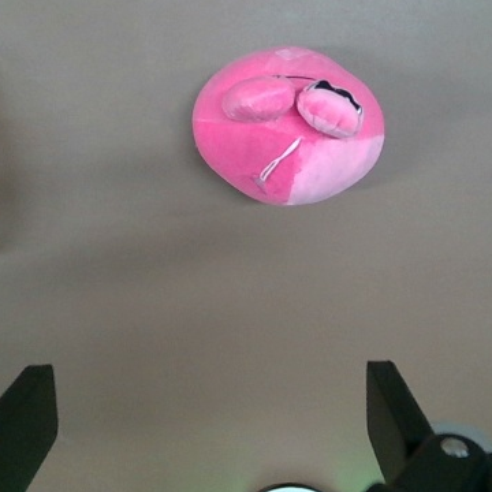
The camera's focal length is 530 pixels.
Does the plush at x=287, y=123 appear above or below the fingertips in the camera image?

above

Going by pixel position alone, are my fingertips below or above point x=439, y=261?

below

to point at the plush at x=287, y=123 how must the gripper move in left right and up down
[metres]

right 0.048, up 0.074

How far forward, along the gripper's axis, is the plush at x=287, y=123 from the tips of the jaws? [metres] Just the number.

0.295

